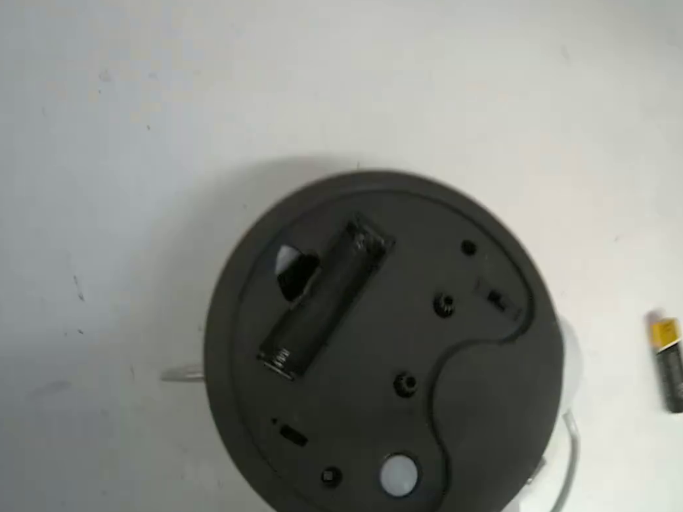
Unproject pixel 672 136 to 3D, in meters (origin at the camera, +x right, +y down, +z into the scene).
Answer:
(0.225, -0.079, 0.272)

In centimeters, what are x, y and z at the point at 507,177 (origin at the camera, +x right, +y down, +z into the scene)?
(9.3, -4.1, 23.9)

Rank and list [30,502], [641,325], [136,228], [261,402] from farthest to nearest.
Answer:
[641,325] > [136,228] > [30,502] > [261,402]

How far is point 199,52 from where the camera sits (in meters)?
0.230

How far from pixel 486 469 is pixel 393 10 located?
226mm

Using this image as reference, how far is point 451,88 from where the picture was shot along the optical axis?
0.250 m

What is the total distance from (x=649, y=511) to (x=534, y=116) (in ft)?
0.718

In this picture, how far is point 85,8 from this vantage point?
0.227 metres

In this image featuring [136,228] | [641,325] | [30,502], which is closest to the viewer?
[30,502]

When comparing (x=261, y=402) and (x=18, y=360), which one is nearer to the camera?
(x=261, y=402)

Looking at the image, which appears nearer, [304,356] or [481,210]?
[304,356]

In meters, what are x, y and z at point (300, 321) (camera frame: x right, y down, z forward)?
(-0.012, 0.021, 0.147)

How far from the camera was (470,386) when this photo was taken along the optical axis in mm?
145

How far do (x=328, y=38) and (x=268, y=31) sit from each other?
0.091ft

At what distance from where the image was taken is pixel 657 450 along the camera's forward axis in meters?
0.202

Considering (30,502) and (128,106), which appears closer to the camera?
(30,502)

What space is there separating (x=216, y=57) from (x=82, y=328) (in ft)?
0.403

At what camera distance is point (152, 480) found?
0.561 feet

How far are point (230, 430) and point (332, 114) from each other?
149 millimetres

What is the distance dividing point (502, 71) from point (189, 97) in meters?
0.166

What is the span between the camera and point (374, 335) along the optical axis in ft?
0.491

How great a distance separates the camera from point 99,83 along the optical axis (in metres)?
0.217

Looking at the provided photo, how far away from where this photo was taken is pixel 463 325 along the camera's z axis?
154 millimetres
